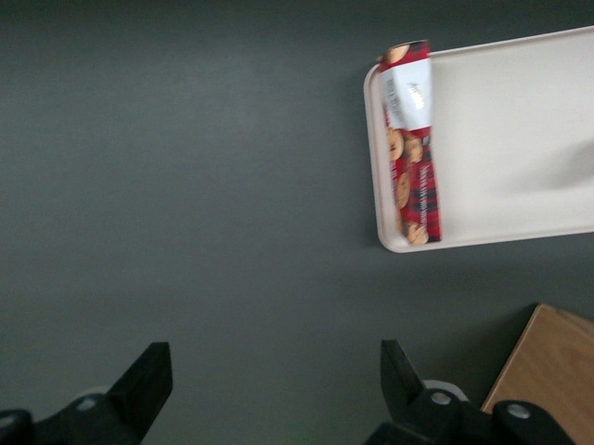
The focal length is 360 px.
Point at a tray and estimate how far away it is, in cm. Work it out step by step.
Location: (512, 138)
Edges: (476, 47), (498, 241)
Size in the image = √((498 − 476)² + (241 − 47)²) = 195 px
True size ≈ 26.3 cm
Distance = focal length × true size / size in the image = 360 × 26.3 / 195 = 48.6 cm
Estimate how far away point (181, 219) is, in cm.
54.8
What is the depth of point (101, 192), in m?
0.550
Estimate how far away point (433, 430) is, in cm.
8.8
